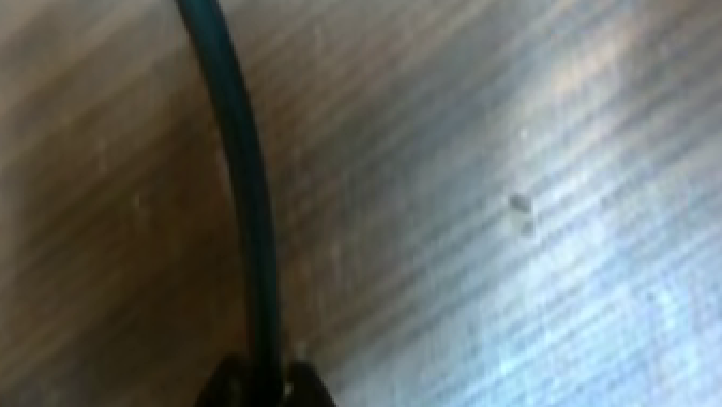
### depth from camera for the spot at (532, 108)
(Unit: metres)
Roughly 0.093 metres.

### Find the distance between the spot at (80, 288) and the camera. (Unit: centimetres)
Roughly 9.4 centimetres.

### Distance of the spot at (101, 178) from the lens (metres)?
Roughly 0.090 metres.

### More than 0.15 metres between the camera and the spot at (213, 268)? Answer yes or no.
No.

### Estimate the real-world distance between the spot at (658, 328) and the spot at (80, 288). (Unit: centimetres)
Roughly 8.1 centimetres.

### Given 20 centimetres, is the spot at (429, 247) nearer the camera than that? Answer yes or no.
Yes.

